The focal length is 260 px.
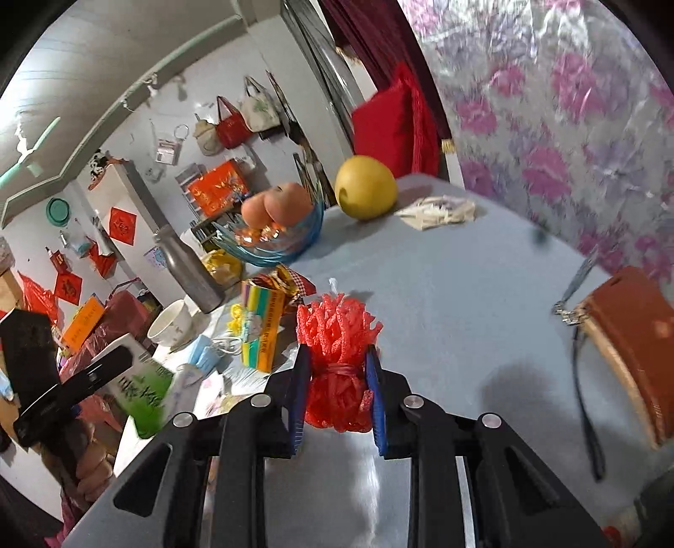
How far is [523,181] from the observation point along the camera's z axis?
0.394 metres

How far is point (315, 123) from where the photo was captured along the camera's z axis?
76.15 inches

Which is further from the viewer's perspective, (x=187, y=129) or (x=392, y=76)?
(x=187, y=129)

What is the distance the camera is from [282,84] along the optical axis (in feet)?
5.527

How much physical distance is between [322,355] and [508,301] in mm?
218

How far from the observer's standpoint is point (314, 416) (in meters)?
0.104

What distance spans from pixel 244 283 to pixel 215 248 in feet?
6.687

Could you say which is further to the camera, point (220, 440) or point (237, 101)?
point (237, 101)

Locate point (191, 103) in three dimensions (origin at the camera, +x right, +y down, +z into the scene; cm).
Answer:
(-137.2, -171.2, 167.2)

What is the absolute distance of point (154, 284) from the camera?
219.9cm

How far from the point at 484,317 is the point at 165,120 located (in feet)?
9.284

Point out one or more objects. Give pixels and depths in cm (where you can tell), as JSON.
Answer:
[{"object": "grey tablecloth", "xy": [464, 304], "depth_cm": 25.5}, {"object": "crumpled paper", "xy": [438, 211], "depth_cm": 38.9}, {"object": "strap", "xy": [577, 386]}, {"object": "red foam fruit net", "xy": [337, 350]}, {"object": "carton", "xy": [143, 396], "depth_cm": 15.5}]

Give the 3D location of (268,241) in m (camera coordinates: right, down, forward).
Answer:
(-0.132, -0.086, 0.476)

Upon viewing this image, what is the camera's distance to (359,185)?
46.7cm

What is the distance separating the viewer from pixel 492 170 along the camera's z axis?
465 mm

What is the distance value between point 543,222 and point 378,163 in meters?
0.363

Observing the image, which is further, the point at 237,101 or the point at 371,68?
the point at 237,101

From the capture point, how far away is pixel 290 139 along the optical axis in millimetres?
2079
